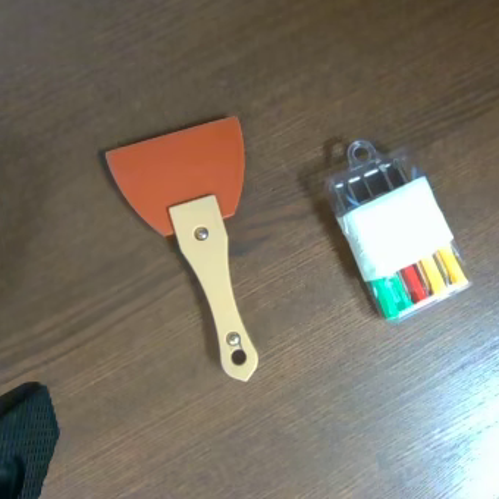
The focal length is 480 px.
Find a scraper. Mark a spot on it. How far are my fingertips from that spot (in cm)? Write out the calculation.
Where the fingertips would meet: at (276, 408), depth: about 9.5 cm
Scraper: at (179, 169), depth: about 34.2 cm
Forward = object depth - fingertip depth = 34.2 - 9.5 = 24.7 cm
Right of the fingertips: about -7.0 cm
Down from the fingertips: about -8.1 cm
Total distance = sqrt(forward^2 + right^2 + down^2) = sqrt(24.7^2 + (-7.0)^2 + (-8.1)^2) = 26.9 cm
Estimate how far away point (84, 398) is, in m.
0.327
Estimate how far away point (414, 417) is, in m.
0.339
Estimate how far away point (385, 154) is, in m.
0.368
